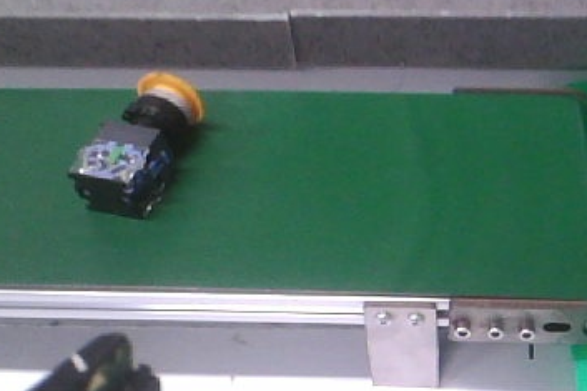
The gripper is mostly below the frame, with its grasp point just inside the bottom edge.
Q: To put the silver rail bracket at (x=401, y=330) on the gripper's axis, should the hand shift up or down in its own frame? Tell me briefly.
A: Shift down.
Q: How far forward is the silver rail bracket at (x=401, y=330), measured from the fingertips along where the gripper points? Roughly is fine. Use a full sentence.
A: The forward distance from the fingertips along the tool axis to the silver rail bracket at (x=401, y=330) is 23 cm.
